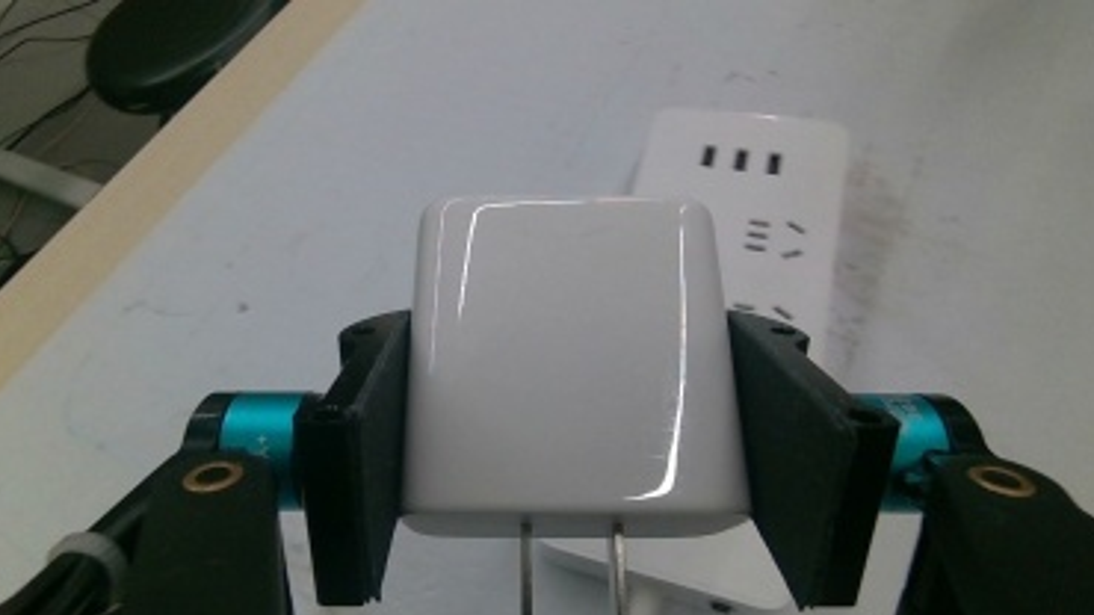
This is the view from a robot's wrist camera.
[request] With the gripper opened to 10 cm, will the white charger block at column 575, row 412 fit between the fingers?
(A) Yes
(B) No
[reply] A
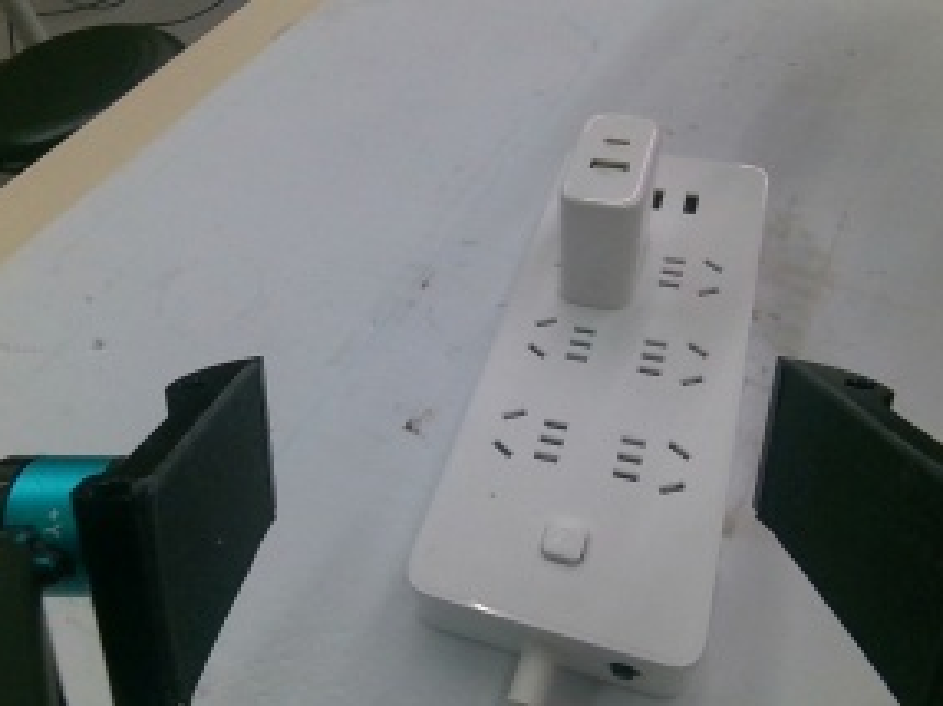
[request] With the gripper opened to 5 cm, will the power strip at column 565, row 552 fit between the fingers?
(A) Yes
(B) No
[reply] B
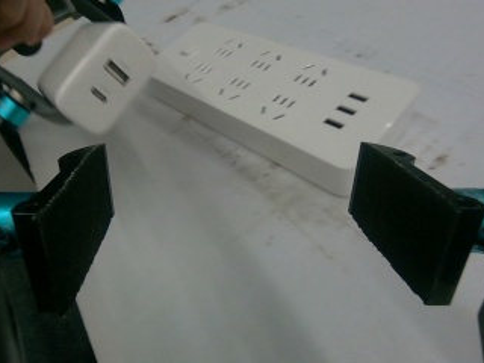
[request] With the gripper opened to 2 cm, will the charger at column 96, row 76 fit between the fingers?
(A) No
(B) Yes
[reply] A
